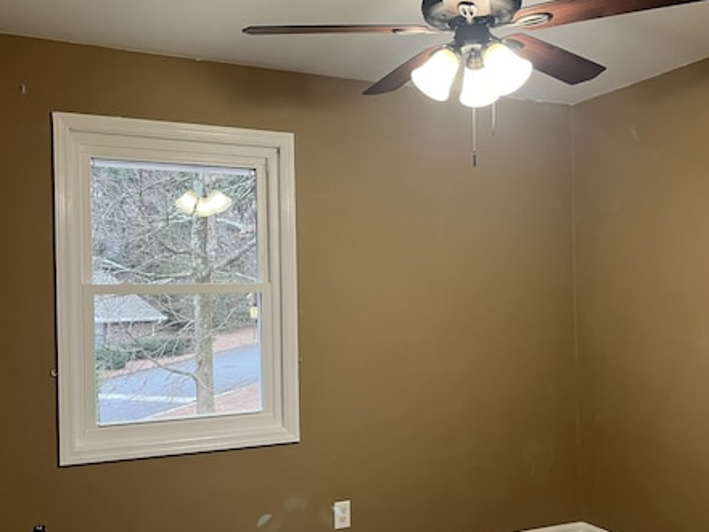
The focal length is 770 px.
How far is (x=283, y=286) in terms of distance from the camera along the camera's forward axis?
143 inches

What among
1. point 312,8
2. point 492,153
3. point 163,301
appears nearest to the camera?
point 312,8

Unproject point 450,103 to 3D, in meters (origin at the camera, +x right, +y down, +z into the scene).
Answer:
(0.51, -0.85, 4.07)

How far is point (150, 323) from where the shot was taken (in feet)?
11.4

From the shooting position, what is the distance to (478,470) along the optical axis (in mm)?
4037

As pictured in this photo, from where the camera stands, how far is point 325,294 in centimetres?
372

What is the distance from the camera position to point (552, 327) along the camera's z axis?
14.0 feet

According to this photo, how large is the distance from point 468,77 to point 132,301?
185 cm

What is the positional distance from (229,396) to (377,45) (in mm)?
1719

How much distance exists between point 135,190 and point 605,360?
257cm

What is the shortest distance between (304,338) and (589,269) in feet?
5.49

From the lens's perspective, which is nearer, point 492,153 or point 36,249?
point 36,249

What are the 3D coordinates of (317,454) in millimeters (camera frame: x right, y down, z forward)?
(-176, 899, 3677)

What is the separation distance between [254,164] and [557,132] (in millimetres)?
1773

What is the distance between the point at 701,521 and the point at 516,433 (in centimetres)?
100

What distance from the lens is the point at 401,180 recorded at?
3.92 m

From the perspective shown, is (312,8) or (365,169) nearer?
(312,8)

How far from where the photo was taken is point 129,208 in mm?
3456

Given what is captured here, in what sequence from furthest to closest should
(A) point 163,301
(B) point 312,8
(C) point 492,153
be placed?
(C) point 492,153
(A) point 163,301
(B) point 312,8

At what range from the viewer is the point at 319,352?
3.70m

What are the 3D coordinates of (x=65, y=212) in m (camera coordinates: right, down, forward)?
(-1.20, -0.22, 3.25)

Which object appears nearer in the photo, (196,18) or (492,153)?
(196,18)

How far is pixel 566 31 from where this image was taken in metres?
3.17
